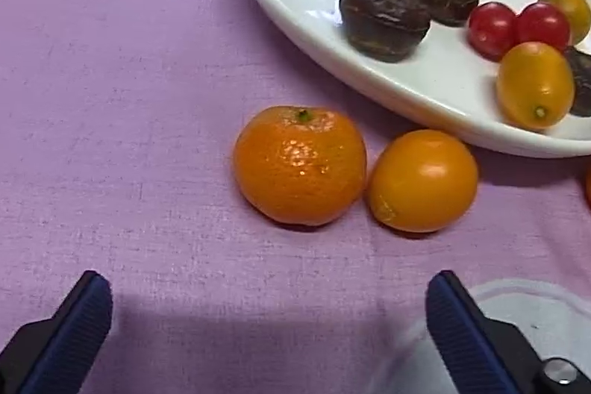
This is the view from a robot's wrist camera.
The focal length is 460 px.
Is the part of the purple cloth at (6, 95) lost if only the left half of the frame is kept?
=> no
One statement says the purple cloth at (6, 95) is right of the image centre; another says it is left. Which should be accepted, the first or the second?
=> the second
